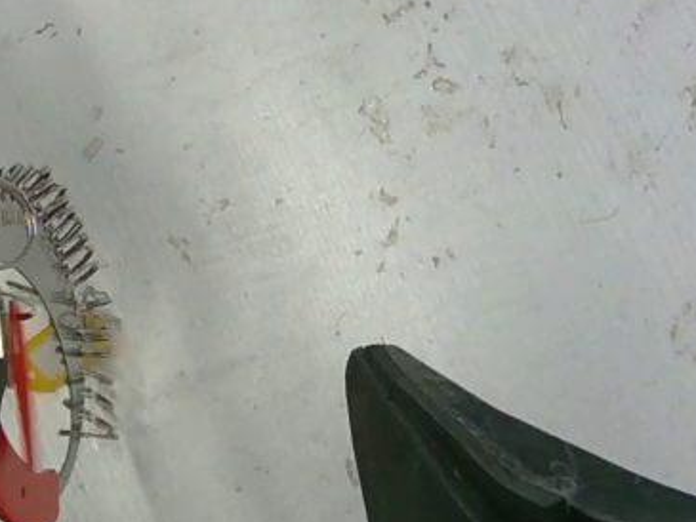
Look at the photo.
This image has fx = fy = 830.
**Looking at this photo, what's the depth of the spot at pixel (143, 162)?**
351 mm.

**How far away from the viewer does the spot at pixel (155, 456) sit?**
332 mm.

**Depth to the spot at pixel (140, 282), please.**
343 mm.

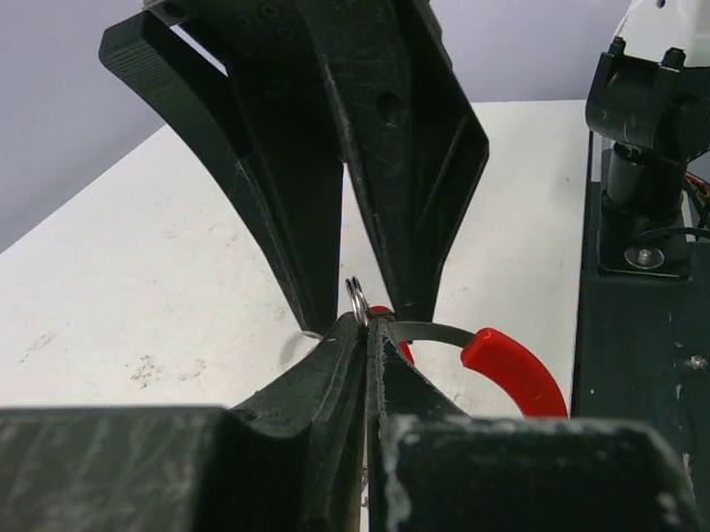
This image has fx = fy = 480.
**Looking at this photo, what's the depth of the spot at pixel (144, 307)?**
501 mm.

**How far away from the viewer does the spot at pixel (37, 319) sit?**
523 mm.

**Depth to the spot at pixel (482, 83), please.**
723 mm.

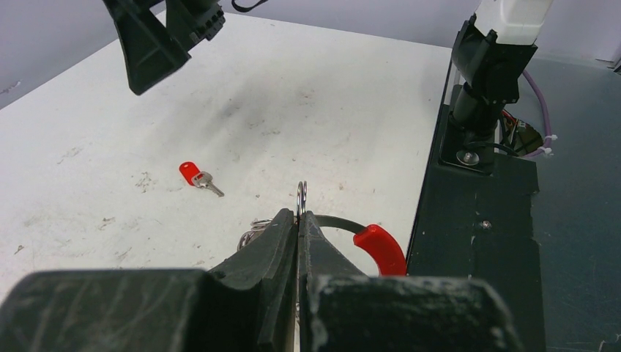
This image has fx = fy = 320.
**Looking at this photo, what's the depth of the spot at pixel (195, 67)?**
618 mm.

**How far away from the viewer does the spot at pixel (379, 208) sit?**
395 mm.

**Depth to the spot at pixel (86, 181), please.**
431 mm.

